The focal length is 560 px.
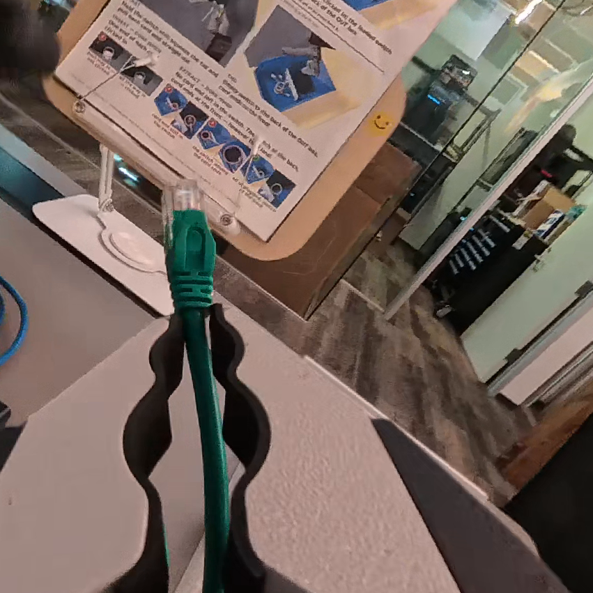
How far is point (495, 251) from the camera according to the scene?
17.267 ft

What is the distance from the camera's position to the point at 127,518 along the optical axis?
0.072 metres

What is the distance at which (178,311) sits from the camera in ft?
0.464

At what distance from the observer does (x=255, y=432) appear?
94 mm

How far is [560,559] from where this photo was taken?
93.7 centimetres

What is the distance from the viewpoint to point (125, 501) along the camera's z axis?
7.5 cm

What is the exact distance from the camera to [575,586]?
0.943 m

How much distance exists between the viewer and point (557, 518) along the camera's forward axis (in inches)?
36.73

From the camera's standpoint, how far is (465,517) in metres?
0.080
